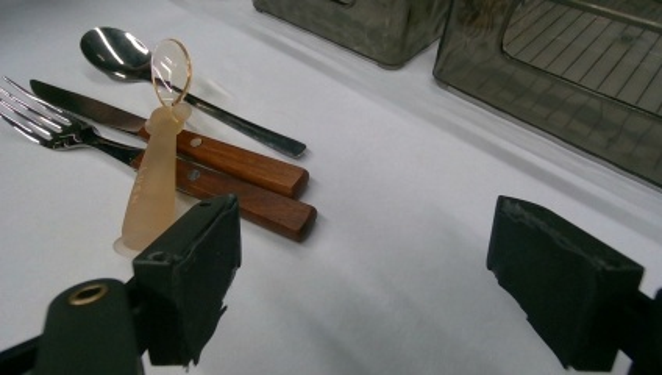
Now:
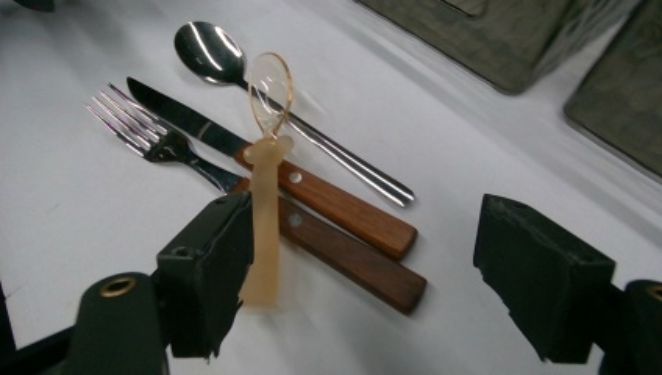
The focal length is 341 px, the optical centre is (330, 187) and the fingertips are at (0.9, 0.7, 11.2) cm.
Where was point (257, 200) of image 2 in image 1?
[153, 158]
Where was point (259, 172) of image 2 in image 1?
[155, 137]
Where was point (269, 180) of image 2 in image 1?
[166, 143]
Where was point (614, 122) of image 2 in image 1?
[471, 79]
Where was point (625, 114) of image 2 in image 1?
[476, 72]
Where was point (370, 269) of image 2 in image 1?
[263, 204]
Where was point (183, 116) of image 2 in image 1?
[88, 107]
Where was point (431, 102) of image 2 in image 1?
[325, 79]
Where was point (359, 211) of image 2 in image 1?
[254, 161]
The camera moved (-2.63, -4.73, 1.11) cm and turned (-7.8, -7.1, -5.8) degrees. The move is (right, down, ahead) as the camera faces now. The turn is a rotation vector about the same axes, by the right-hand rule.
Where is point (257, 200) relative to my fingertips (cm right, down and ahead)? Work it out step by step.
Match in image 1: (153, 158)
Lens distortion: small
With the camera's turn undone = (153, 158) rotated by (7.8, 7.1, 5.8) degrees = (206, 98)
Parallax in y = 98 - 200 = -102 px
Pixels from centre = 98 - 187 = -89 px
Depth = (focal length * move down - pixels from centre * move ahead) / parallax = (341 * (-4.73) - (-89) * 1.11) / (-102) = (-1612.93 - (-98.79)) / (-102) = -1514.14 / (-102) = 14.8 cm
Right of the camera = (x - centre x) * depth / focal length = (257 - 330) * 14.8 / 341 = -3.2 cm
Down from the camera = (y - centre y) * depth / focal length = (200 - 187) * 14.8 / 341 = 0.6 cm
Offset = (right, down, depth) - fingertips = (-3.2, 0.6, 14.8) - (0.9, 0.7, 11.2) = (-4.1, -0.1, 3.6) cm
Is that point where the fingertips would close? no
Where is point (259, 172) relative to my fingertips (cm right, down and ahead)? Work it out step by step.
Match in image 1: (155, 137)
Lens distortion: small
With the camera's turn undone = (155, 137) rotated by (7.8, 7.1, 5.8) degrees = (209, 77)
Parallax in y = 77 - 172 = -95 px
Pixels from centre = 77 - 187 = -110 px
Depth = (focal length * move down - pixels from centre * move ahead) / parallax = (341 * (-4.73) - (-110) * 1.11) / (-95) = (-1612.93 - (-122.1)) / (-95) = -1490.83 / (-95) = 15.7 cm
Right of the camera = (x - centre x) * depth / focal length = (259 - 330) * 15.7 / 341 = -3.3 cm
Down from the camera = (y - centre y) * depth / focal length = (172 - 187) * 15.7 / 341 = -0.7 cm
Offset = (right, down, depth) - fingertips = (-3.3, -0.7, 15.7) - (0.9, 0.7, 11.2) = (-4.2, -1.4, 4.5) cm
Is that point where the fingertips would close? no
